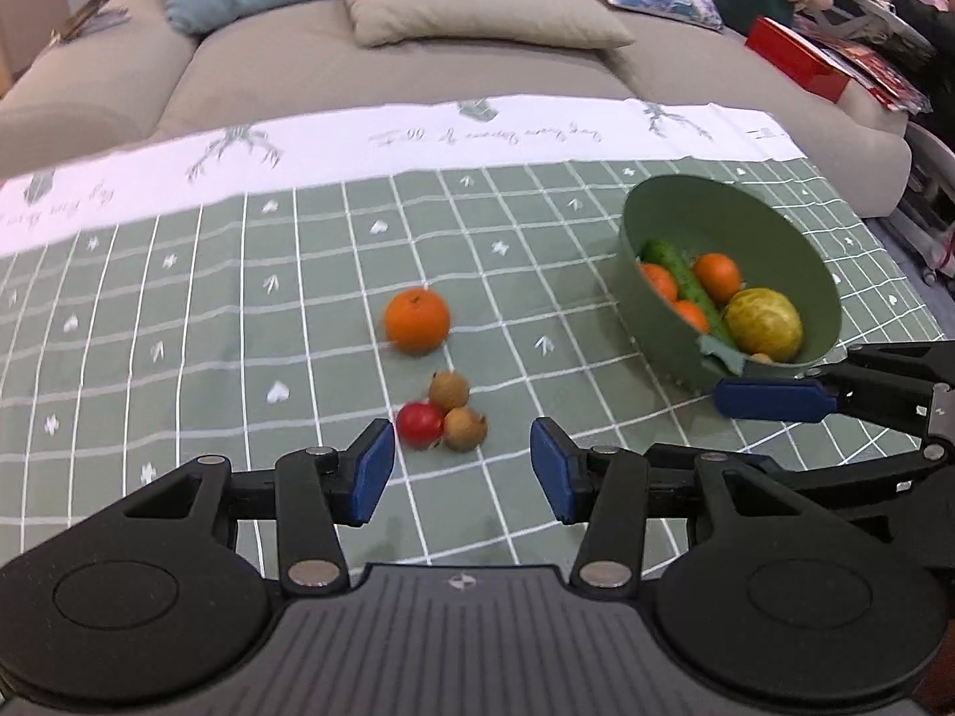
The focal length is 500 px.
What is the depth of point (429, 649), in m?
0.046
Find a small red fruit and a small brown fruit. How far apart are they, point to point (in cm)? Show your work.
Small red fruit: at (420, 420), depth ≈ 28.8 cm
Small brown fruit: at (464, 426), depth ≈ 28.7 cm
Gap in the image plane ≈ 2.7 cm
Depth gap = 28.8 - 28.7 = 0.1 cm
Total distance = √(gap in the image plane² + depth gap²) = √(2.7² + 0.1²) = 2.7 cm
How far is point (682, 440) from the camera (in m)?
0.316
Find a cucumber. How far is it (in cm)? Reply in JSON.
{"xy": [660, 253], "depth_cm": 38.7}
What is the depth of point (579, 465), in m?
0.107
